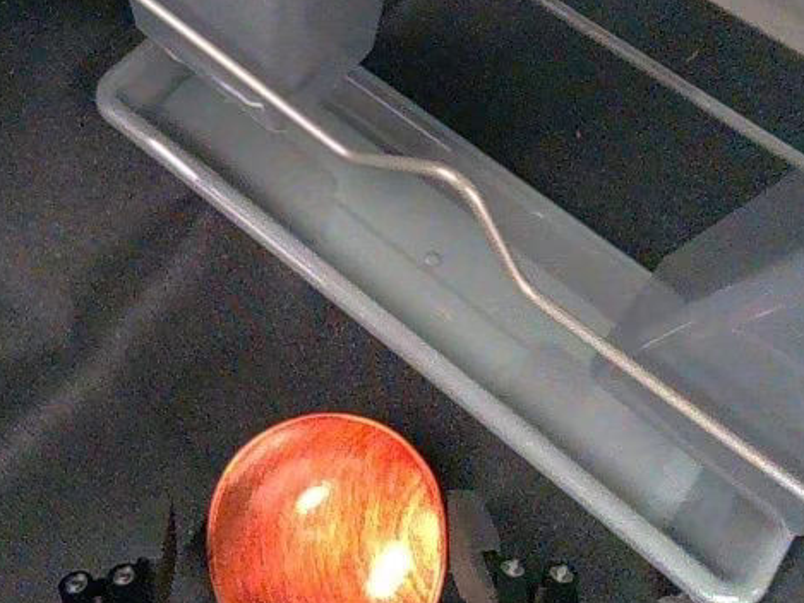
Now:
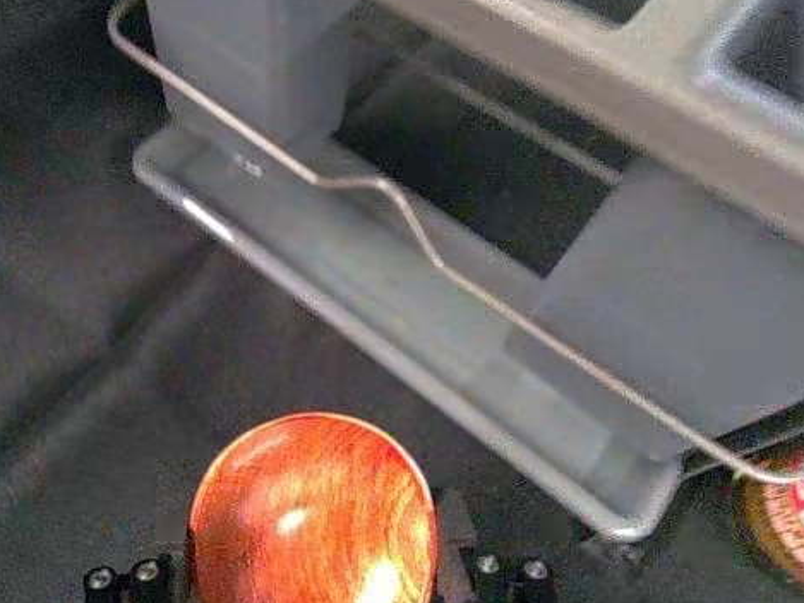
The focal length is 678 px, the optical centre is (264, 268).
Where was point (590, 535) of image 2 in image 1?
[674, 592]
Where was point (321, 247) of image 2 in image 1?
[341, 208]
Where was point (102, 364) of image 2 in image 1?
[62, 361]
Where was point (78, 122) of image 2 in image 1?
[26, 33]
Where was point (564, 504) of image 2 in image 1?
[646, 558]
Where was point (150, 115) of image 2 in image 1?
[119, 23]
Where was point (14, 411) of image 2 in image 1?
out of view
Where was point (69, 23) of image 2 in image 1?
out of view
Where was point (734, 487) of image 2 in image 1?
out of view
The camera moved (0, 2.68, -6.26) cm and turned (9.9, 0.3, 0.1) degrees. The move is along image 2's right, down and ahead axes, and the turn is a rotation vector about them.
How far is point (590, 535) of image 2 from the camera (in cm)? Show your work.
Same point in image 1: (674, 592)
Lens distortion: small
With the camera's turn undone = (674, 592) rotated by (-9.9, -0.3, -0.1) degrees = (713, 748)
Disparity in y = 748 − 535 = 213 px
Pixels from centre = 748 − 268 = 480 px
Depth = (focal length × move down − pixels from centre × move ahead) ÷ disparity = (678 × 2.68 − 480 × (-6.26)) ÷ 213 = (1817.04 − (-3004.8)) ÷ 213 = 4821.84 ÷ 213 = 22.6 cm
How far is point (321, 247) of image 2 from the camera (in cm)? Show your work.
Same point in image 1: (341, 208)
Lens distortion: small
With the camera's turn undone = (341, 208) rotated by (-9.9, -0.3, -0.1) degrees = (337, 325)
Disparity in y = 325 − 247 = 78 px
Pixels from centre = 325 − 268 = 57 px
Depth = (focal length × move down − pixels from centre × move ahead) ÷ disparity = (678 × 2.68 − 57 × (-6.26)) ÷ 78 = (1817.04 − (-356.82)) ÷ 78 = 2173.86 ÷ 78 = 27.9 cm
